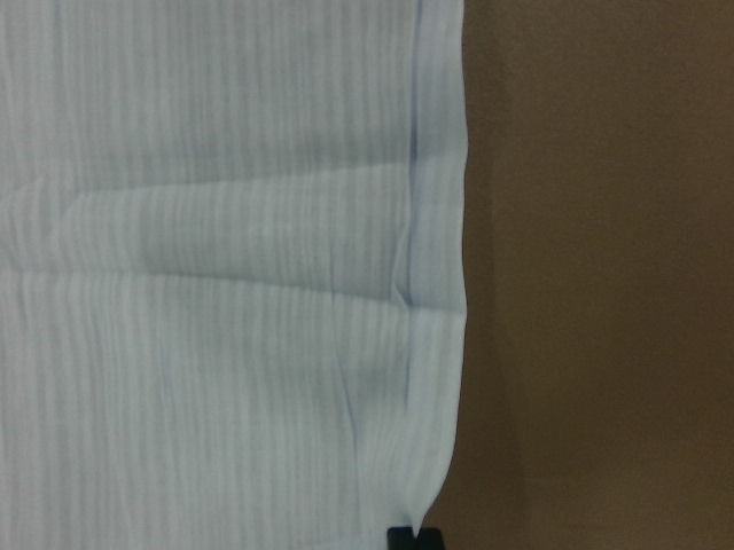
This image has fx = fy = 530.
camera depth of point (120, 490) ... 18 cm
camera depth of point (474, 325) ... 17 cm
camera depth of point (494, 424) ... 17 cm
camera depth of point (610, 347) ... 16 cm
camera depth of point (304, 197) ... 17 cm
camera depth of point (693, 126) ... 16 cm
